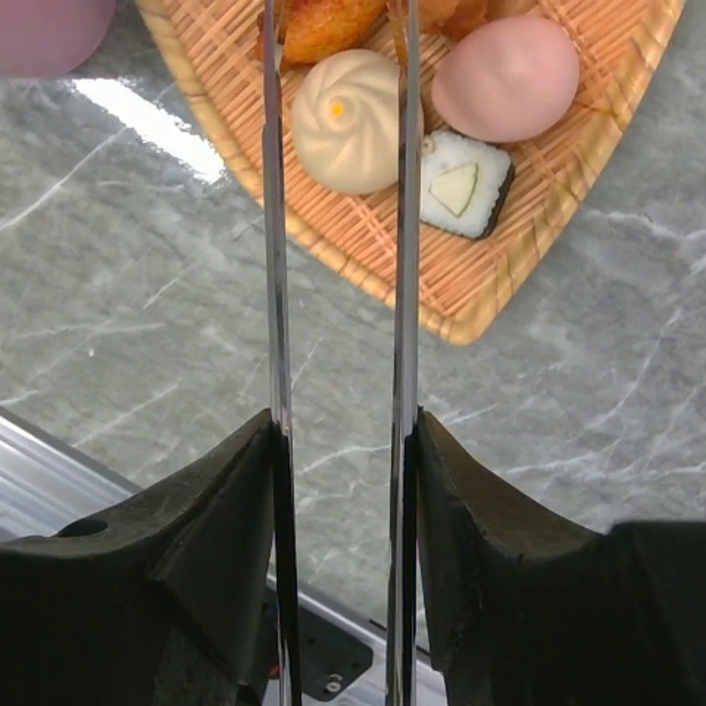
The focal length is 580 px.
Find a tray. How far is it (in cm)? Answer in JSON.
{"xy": [205, 37], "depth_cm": 24.8}
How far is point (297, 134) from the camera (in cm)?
24.5
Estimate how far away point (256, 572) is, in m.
0.115
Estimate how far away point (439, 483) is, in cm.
9.6
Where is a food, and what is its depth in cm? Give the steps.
Position in the image: (466, 175)
Endpoints: (445, 230), (474, 140)
Size in pixels = √((474 − 445)² + (230 − 140)²) = 95 px
Physical size ≈ 4.0 cm
Depth = focal length × physical size ÷ size in pixels = 580 × 4.0 ÷ 95 = 24.4 cm
